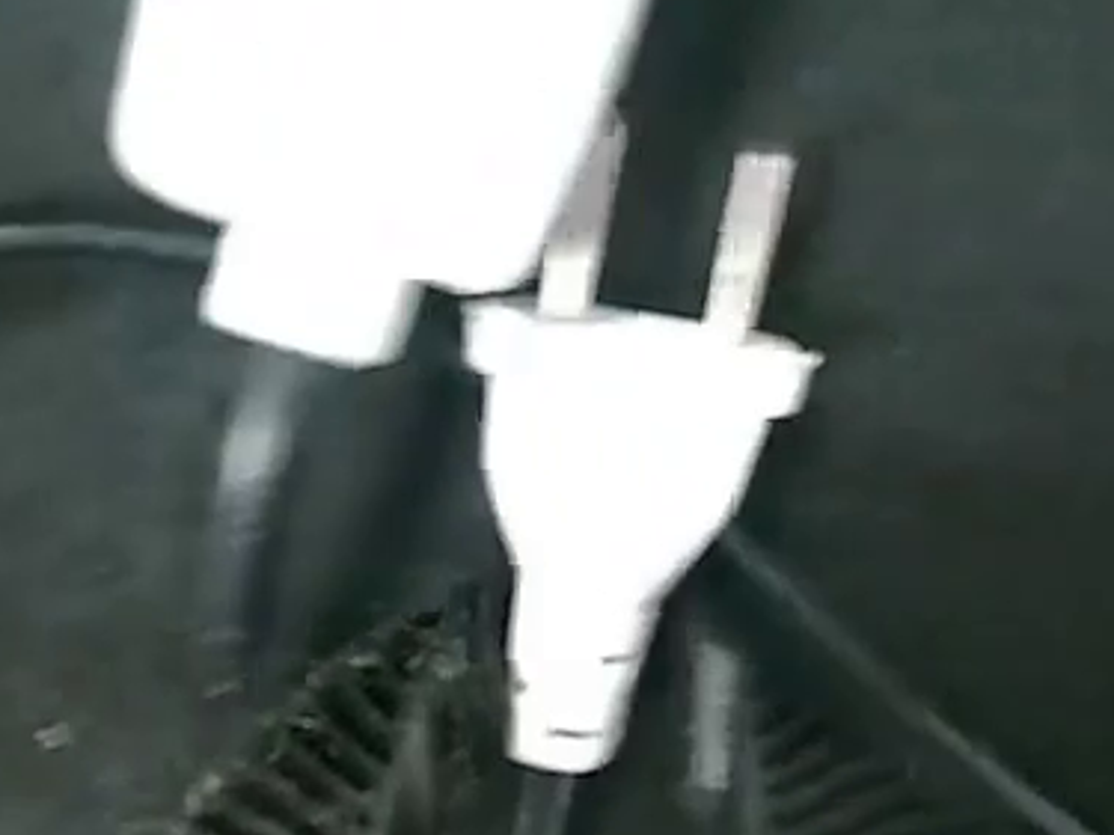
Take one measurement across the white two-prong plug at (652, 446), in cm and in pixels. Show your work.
Physical size: about 2.1 cm
Edges: (485, 464), (765, 434)
Size in pixels = sqrt((765 - 485)^2 + (464 - 434)^2) = 282 px
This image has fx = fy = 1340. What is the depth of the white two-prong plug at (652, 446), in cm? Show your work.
Depth = focal length * physical size / size in pixels = 1340 * 2.1 / 282 = 10.0 cm
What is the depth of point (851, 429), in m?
0.10
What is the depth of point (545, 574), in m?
0.10
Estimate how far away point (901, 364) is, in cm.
10.3
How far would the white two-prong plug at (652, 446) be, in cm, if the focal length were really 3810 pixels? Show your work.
Depth = focal length * physical size / size in pixels = 3810 * 2.1 / 282 = 28.4 cm
